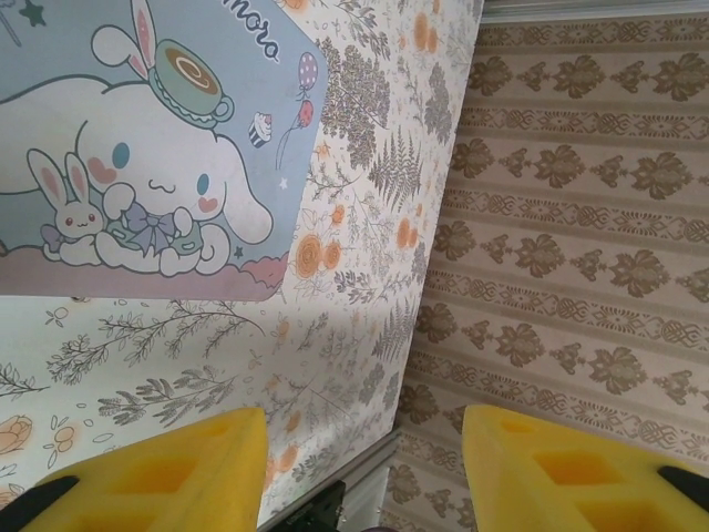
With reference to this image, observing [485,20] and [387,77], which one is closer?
[387,77]

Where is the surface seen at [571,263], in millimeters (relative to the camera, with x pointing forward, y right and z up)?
(646, 320, 5)

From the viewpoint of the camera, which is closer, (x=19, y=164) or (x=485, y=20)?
(x=19, y=164)

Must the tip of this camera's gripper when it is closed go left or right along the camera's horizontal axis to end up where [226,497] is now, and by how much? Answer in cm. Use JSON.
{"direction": "left", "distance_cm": 2.3}

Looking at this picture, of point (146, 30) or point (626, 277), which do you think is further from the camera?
point (626, 277)

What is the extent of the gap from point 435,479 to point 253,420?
2.329ft

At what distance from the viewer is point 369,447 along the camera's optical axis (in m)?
0.618

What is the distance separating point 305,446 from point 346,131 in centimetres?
31.6

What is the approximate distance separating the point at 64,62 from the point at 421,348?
671mm

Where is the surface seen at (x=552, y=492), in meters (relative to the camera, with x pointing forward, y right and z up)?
(0.058, 0.027, -0.031)

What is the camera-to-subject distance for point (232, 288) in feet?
0.635

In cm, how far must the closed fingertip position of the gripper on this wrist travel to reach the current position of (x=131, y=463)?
4.6

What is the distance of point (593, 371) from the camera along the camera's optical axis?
621 millimetres

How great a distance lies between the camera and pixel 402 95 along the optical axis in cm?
48.4

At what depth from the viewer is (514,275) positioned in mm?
678

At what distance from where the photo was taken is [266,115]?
0.189 m

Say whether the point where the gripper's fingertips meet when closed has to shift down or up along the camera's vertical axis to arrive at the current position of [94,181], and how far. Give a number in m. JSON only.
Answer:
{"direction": "up", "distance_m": 0.060}

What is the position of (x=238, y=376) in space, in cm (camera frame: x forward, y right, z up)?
(32.8, -9.1, -8.3)

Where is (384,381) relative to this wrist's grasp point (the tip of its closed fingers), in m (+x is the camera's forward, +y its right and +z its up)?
(0.526, 0.036, -0.131)

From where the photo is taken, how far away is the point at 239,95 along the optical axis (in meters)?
0.173

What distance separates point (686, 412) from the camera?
571mm

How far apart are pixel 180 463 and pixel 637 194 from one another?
70.8 centimetres

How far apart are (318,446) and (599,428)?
1.361 ft

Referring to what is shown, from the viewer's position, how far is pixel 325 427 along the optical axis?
0.478 metres

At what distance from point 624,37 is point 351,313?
588 millimetres

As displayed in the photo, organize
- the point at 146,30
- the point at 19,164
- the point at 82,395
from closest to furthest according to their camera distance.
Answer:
1. the point at 19,164
2. the point at 146,30
3. the point at 82,395

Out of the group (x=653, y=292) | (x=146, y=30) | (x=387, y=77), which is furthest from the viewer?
(x=653, y=292)
